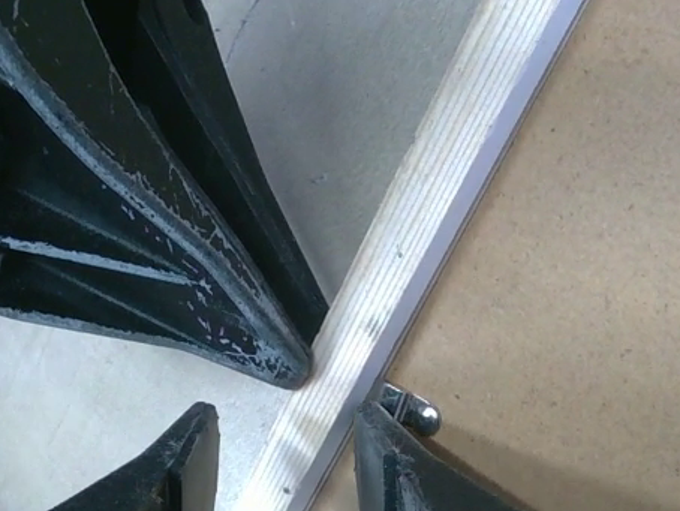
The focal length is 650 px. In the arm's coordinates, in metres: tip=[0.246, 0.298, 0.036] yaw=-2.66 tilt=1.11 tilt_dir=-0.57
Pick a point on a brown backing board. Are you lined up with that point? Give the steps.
Brown backing board: pixel (658, 352)
Going straight down, the gripper lands at: (317, 412)
Offset right in the picture ≈ 0.071 m
Offset up in the picture ≈ 0.015 m
Picture right, in the arm's axes = (cos(yaw), sin(yaw)) = (cos(-2.66), sin(-2.66)) = (-0.886, -0.463)
Picture up, in the arm's axes = (-sin(yaw), cos(yaw)) = (0.463, -0.886)
Move = offset right × picture right + offset up × picture up = 0.071 × (-0.886, -0.463) + 0.015 × (0.463, -0.886) = (-0.056, -0.046) m
New position = tip + move = (0.246, 0.298) + (-0.056, -0.046) = (0.190, 0.252) m
Length of the move = √((-0.056)² + (-0.046)²) = 0.072 m
Lined up (within 0.02 m)? 0.072 ≥ 0.02, so no
